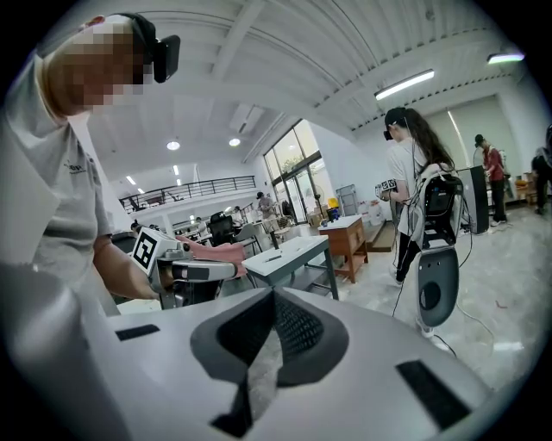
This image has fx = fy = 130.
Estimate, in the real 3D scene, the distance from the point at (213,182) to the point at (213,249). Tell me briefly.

The distance is about 654 cm.

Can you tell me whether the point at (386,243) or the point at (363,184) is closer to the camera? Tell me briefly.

It's the point at (386,243).

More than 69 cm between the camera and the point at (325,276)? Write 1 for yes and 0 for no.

1

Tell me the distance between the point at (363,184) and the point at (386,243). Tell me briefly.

~223 cm

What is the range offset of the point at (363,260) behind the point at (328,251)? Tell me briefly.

54 cm.

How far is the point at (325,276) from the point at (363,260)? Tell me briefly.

I'd say 63 cm.

